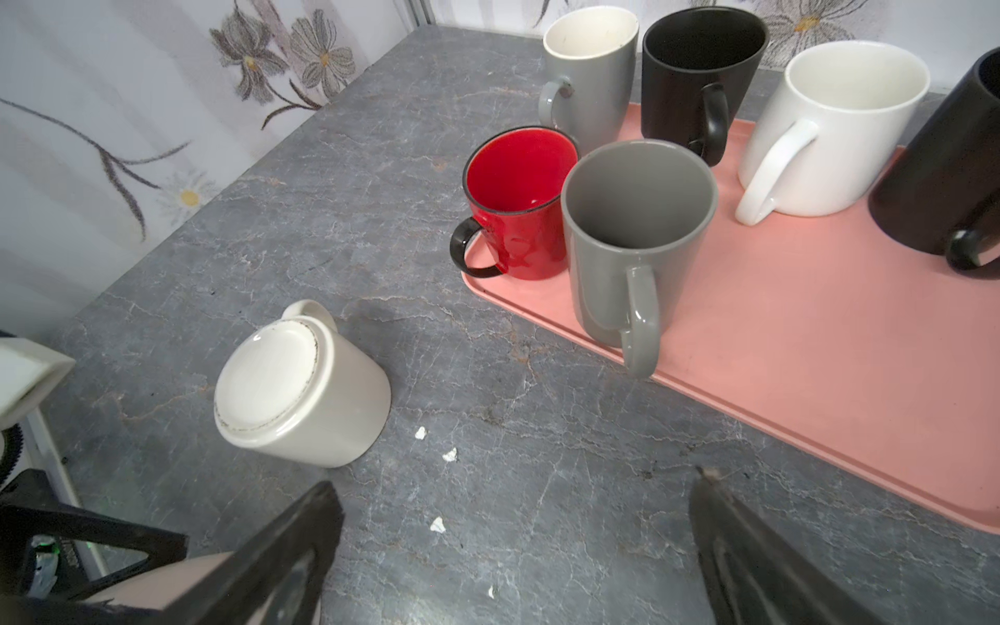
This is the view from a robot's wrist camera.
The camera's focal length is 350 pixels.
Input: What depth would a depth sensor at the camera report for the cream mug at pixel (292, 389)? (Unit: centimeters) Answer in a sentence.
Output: The cream mug at pixel (292, 389) is at a depth of 21.3 cm.
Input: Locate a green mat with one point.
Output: The camera can't see the green mat from here.
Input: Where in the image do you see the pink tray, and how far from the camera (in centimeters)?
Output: (811, 379), 23.3 cm
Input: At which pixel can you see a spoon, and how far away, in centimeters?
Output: I don't see any spoon in this image.
